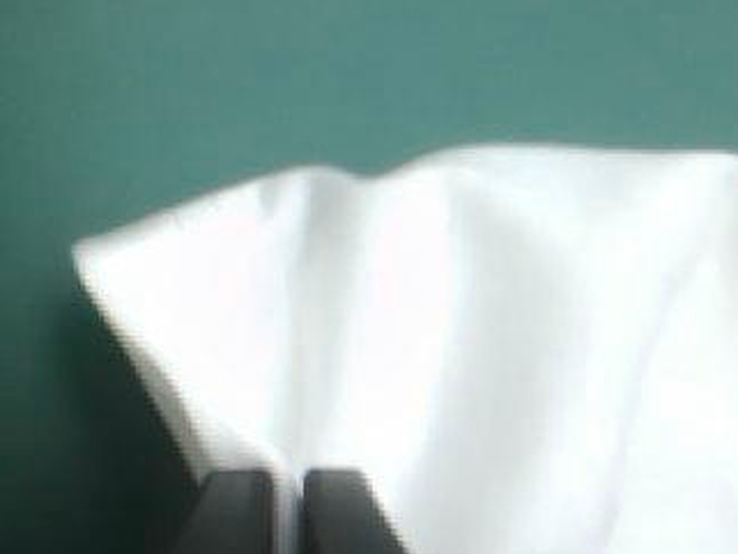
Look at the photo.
* **Euclidean point (37, 552)–point (598, 419) (mm):** 83
* **camera range to point (598, 419) (mm):** 162
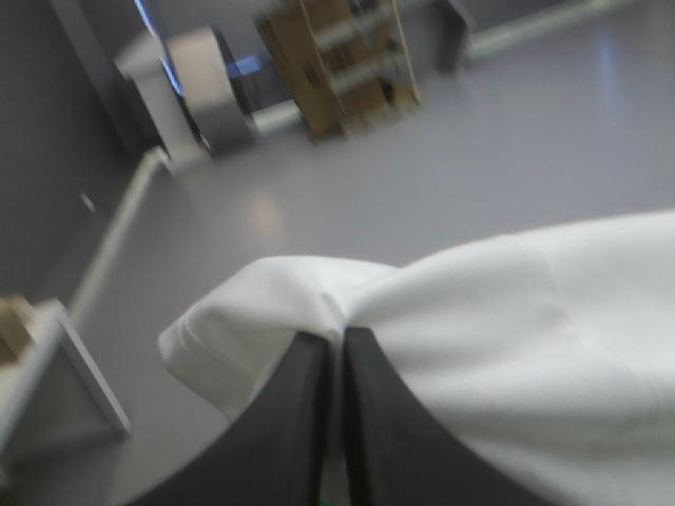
* **Euclidean point (429, 445)–point (37, 446) (mm):** 2279
* **camera range to point (365, 352) (mm):** 101
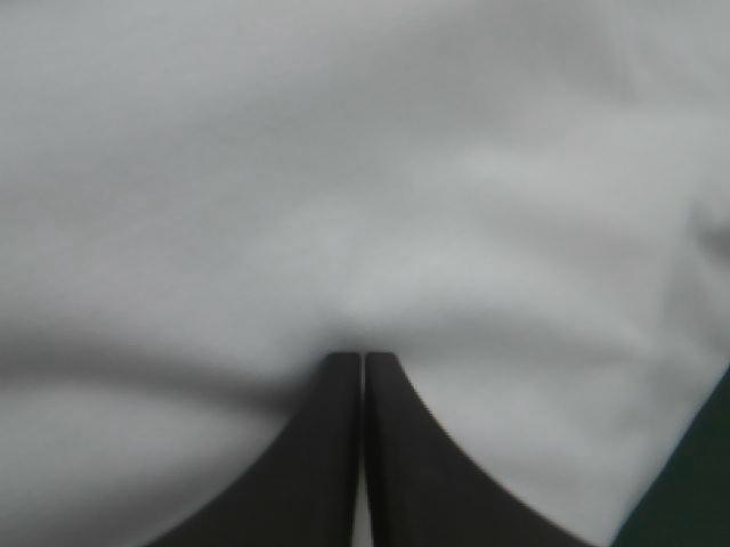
* **Euclidean point (226, 521)–point (81, 313) (mm):** 51
* **camera range to point (676, 470) (mm):** 168
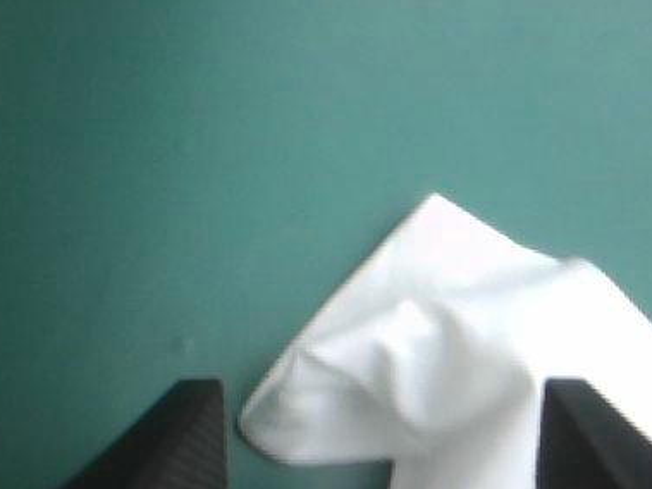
* **Euclidean point (441, 140)–point (203, 448) (mm):** 144
* **camera range to point (430, 47) (mm):** 240
